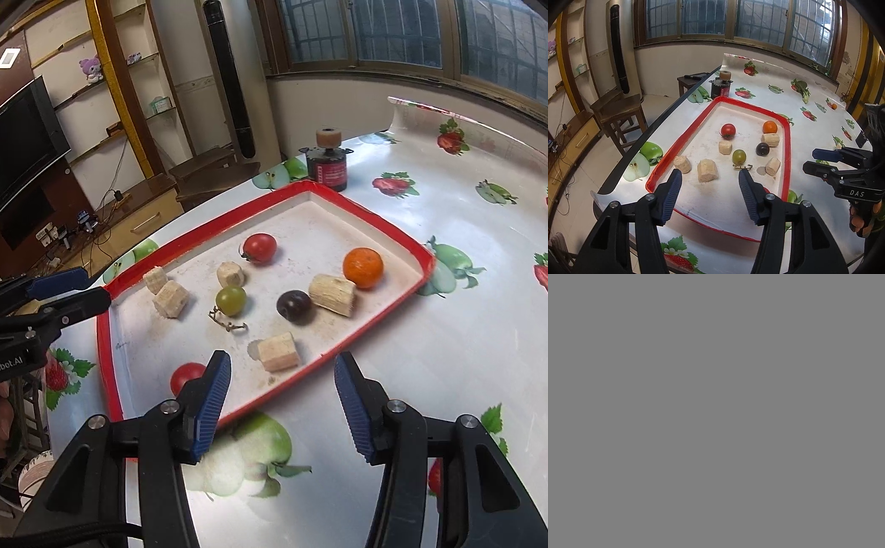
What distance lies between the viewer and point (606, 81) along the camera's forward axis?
1.297m

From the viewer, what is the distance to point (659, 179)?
0.190m

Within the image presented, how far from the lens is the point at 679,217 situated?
0.156 meters

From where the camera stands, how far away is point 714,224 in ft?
0.513

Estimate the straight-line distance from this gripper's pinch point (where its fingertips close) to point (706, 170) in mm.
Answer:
63

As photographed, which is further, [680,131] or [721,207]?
[680,131]

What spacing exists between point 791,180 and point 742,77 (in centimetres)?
51.8

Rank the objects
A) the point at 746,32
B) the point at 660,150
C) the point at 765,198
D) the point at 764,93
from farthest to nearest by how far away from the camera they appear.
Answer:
the point at 746,32 → the point at 764,93 → the point at 660,150 → the point at 765,198

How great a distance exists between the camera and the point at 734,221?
0.526 ft

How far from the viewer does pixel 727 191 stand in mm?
194

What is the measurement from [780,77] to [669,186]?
2.349ft

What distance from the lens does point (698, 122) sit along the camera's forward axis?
277mm

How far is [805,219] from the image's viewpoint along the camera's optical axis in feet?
0.144

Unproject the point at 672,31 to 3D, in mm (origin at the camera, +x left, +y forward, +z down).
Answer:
(513, 1271, -1458)

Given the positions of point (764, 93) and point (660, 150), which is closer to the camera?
point (660, 150)

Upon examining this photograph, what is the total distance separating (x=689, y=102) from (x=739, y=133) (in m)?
0.160

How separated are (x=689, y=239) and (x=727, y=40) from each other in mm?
1590

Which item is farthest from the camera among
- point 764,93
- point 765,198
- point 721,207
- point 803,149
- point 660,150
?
point 764,93

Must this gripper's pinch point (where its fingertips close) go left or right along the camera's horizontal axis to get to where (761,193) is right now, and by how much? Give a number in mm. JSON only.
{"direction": "right", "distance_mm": 34}

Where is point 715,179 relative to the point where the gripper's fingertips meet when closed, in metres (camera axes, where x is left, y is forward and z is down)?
(-0.010, 0.078, 0.034)

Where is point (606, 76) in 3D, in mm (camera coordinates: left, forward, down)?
(1494, 1268, -892)

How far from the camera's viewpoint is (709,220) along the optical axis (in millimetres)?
160

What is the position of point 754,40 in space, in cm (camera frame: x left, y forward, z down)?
(-50.1, 107.0, -108.3)

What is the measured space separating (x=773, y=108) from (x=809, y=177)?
253mm

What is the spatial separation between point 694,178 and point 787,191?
155 millimetres

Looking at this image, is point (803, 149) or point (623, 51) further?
point (623, 51)

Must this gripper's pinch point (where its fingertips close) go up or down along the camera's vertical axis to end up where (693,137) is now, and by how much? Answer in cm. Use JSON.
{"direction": "up", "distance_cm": 3.7}
